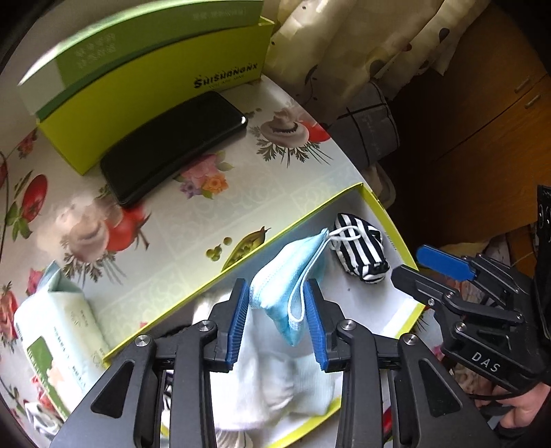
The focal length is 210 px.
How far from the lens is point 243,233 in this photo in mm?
187

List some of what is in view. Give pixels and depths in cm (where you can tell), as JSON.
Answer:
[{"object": "rolled black-and-white striped sock", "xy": [362, 252], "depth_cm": 18.0}, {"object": "yellow-green carton", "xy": [145, 79], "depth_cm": 13.4}, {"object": "tissue pack", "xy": [59, 338]}, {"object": "blue face mask", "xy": [289, 279], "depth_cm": 13.1}, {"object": "black phone", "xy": [172, 145], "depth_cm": 18.4}, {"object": "shallow yellow-rimmed box", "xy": [376, 205], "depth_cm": 19.0}]

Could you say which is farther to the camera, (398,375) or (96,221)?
(96,221)

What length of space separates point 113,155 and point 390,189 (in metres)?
0.787

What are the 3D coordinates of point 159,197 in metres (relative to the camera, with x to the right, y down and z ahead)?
(-0.108, -0.031, 0.177)

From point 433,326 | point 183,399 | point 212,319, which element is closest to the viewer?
point 183,399

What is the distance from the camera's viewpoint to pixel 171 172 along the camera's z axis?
0.597 ft

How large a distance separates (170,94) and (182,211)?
0.135 m

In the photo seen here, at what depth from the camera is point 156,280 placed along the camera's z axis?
0.521 feet

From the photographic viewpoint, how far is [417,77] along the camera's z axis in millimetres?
447

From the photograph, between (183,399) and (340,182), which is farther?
(340,182)

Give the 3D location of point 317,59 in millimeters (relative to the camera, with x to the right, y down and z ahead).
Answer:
(62, -245, 225)

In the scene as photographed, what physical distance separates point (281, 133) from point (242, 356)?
0.226 meters

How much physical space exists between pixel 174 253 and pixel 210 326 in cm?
11.1

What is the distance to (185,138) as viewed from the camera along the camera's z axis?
0.188m

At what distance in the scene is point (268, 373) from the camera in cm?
12.8

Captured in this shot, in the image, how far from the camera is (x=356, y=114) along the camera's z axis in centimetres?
46.2

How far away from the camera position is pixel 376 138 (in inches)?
19.76
